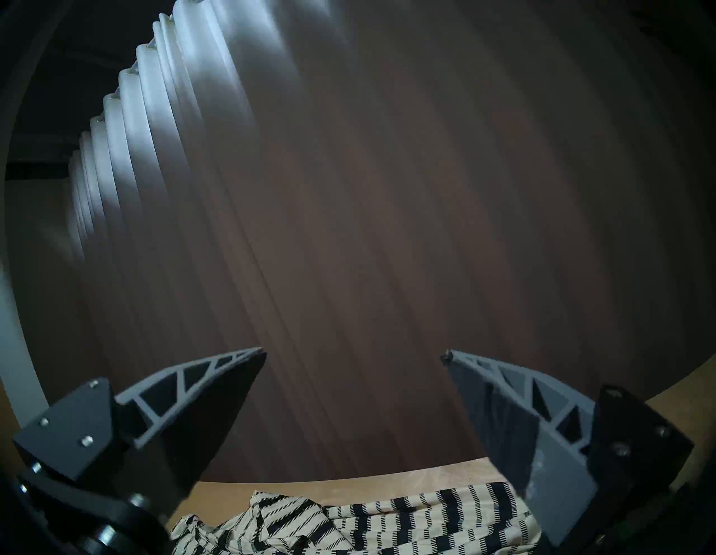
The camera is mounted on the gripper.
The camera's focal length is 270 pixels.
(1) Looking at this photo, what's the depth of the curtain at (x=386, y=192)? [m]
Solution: 0.809
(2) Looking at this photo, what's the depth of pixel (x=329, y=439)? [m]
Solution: 1.027
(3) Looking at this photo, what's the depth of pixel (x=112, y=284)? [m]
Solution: 1.516
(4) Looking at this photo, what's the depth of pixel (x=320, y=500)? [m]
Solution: 0.361
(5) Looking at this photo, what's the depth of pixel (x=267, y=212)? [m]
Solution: 0.984
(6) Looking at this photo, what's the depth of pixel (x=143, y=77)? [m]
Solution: 1.203
